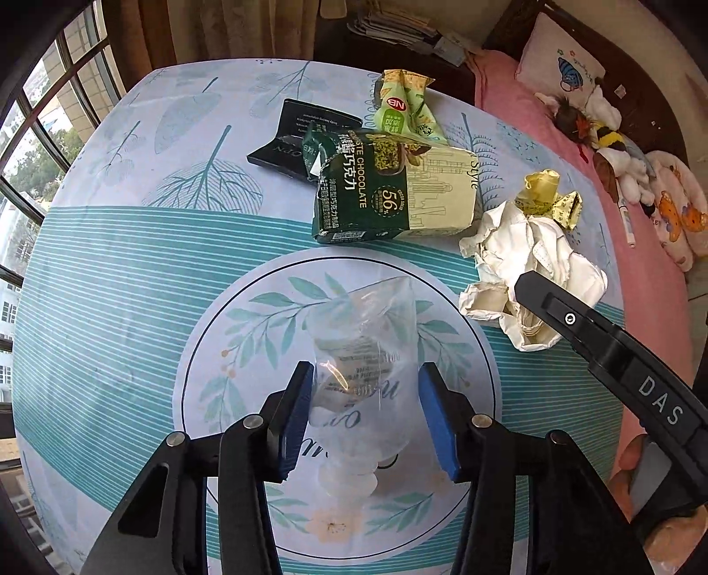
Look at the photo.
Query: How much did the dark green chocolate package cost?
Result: Can't tell from the photo.
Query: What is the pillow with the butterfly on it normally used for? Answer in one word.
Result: Sleeping
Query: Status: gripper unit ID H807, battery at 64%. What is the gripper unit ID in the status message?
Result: It is H807.
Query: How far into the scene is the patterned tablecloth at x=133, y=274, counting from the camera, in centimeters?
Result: Around 12.6 centimetres.
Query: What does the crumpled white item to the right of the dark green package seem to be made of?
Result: It seems to be made of crumpled paper.
